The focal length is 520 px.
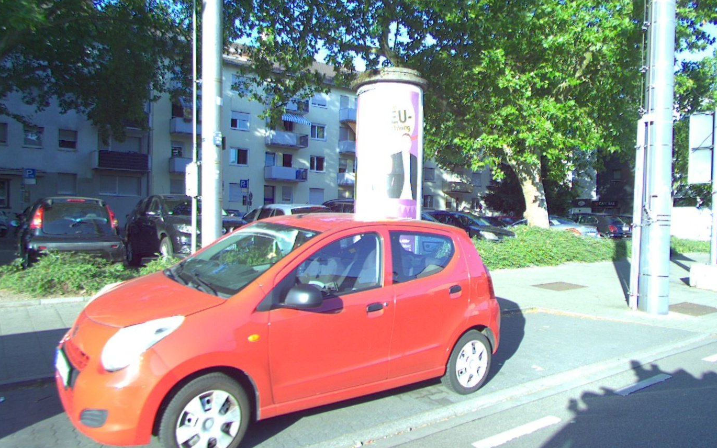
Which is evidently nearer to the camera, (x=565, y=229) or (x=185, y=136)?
(x=565, y=229)

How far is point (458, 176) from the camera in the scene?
2235 inches

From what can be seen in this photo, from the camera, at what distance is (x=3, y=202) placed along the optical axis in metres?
31.8

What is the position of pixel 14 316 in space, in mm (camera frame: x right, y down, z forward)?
(-3919, 1017, 5819)

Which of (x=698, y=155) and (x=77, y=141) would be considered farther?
(x=77, y=141)

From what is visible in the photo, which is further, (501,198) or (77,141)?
(501,198)

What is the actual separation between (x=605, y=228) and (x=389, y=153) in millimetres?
13509

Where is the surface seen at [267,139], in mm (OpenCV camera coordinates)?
(-7419, -6593, 41979)

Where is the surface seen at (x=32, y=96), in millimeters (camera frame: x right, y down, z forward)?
(-20773, -7846, 32473)

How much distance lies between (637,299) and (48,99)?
35.5 metres

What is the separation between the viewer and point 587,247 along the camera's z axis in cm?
1603

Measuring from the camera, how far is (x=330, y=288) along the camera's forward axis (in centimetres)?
450

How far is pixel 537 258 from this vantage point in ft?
45.3

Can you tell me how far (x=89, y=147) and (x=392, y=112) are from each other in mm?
30397

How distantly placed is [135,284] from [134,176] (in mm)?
36013

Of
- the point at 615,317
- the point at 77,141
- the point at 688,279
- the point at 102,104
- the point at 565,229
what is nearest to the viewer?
the point at 615,317

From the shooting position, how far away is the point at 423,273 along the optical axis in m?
4.19

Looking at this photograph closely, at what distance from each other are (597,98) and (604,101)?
135 centimetres

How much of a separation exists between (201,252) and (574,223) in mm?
18007

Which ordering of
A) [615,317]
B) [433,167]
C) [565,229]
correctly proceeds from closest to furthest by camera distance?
[615,317] → [565,229] → [433,167]

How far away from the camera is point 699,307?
8830 millimetres

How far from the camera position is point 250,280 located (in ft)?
11.0

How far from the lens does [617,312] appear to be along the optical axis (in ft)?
26.1
